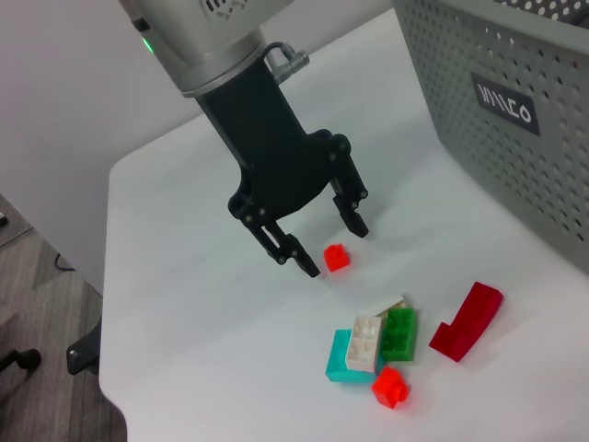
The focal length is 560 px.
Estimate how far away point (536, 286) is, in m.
0.323
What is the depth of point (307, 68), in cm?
67.4
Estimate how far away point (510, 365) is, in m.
0.296
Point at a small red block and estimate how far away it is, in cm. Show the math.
Location: (337, 256)
Edges: (330, 245), (342, 269)
Size in pixels = √((342 - 330)² + (269 - 245)²) = 27 px
Physical size ≈ 1.9 cm
Depth = focal length × physical size / size in pixels = 560 × 1.9 / 27 = 39.4 cm
